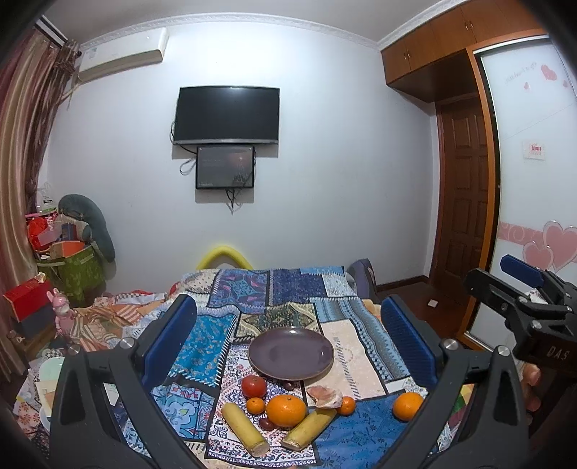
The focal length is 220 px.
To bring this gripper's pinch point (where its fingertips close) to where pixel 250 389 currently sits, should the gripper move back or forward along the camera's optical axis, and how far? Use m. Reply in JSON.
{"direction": "forward", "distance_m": 0.191}

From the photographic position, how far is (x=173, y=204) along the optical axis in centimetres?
138.9

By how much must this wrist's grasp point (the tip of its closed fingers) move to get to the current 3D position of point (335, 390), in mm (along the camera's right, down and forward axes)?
(80, 241, 179)

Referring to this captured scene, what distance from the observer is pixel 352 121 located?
5.323ft

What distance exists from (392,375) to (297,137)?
5.082 ft

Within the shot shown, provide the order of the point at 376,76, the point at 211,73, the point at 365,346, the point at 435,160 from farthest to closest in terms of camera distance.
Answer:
1. the point at 435,160
2. the point at 376,76
3. the point at 211,73
4. the point at 365,346

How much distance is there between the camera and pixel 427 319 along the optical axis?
4.830 feet

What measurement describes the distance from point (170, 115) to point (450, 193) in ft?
8.373

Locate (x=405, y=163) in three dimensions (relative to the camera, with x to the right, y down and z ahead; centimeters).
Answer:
(109.9, -65.0, 183.3)

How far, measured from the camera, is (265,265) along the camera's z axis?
5.414 feet

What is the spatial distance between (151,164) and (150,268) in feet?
2.488

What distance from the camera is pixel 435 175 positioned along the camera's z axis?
6.336 feet

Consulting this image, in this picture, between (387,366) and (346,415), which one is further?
(387,366)

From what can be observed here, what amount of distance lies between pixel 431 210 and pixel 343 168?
119.1 centimetres

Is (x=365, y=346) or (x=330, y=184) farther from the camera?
(x=330, y=184)

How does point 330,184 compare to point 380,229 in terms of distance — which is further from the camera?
point 380,229

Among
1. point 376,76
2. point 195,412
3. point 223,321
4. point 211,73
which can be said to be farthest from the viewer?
point 376,76

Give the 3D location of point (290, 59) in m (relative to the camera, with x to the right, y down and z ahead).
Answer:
(0.011, -1.392, 1.387)

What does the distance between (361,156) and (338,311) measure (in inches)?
56.02

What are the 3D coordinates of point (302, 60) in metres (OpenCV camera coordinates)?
(0.103, -1.400, 1.411)

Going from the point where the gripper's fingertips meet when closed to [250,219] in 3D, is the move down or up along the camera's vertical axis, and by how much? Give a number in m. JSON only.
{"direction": "up", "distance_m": 0.127}

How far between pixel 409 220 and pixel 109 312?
2413mm

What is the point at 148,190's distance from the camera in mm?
1315

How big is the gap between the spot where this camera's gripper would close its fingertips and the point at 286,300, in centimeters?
61.4

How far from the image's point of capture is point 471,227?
1.543 metres

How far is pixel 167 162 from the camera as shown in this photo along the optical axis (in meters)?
1.323

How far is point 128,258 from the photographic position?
4.404 ft
